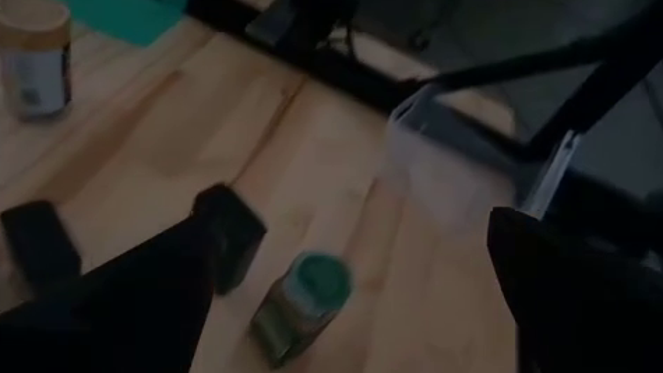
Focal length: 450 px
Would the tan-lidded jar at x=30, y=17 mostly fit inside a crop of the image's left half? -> Yes
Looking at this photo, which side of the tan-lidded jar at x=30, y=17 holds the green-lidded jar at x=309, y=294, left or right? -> Right
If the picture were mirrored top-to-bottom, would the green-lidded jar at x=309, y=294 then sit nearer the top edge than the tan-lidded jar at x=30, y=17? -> Yes
